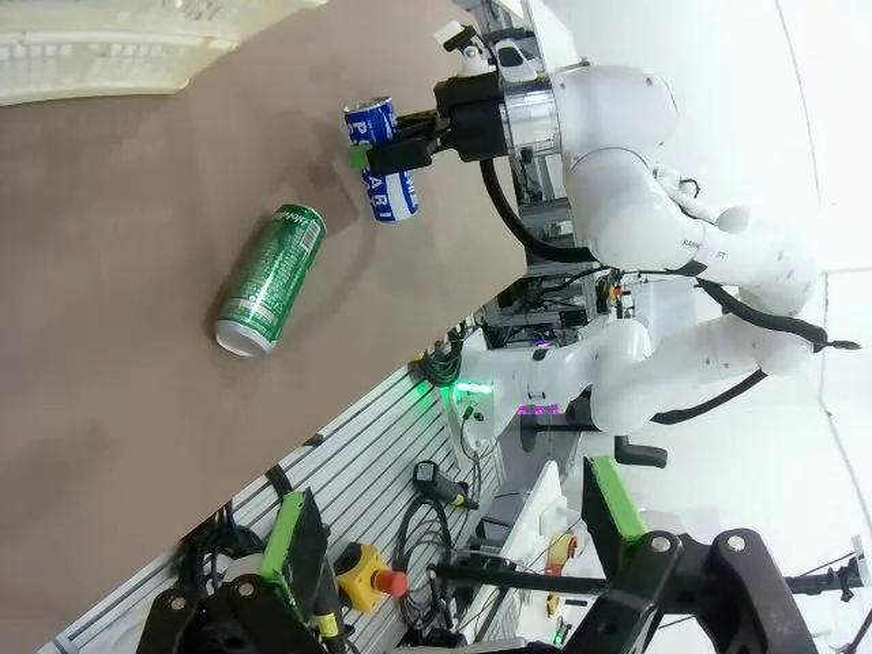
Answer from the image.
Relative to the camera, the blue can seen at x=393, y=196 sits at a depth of 0.530 m.
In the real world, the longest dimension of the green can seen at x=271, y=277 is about 0.140 m.
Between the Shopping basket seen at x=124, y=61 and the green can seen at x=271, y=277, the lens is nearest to the Shopping basket.
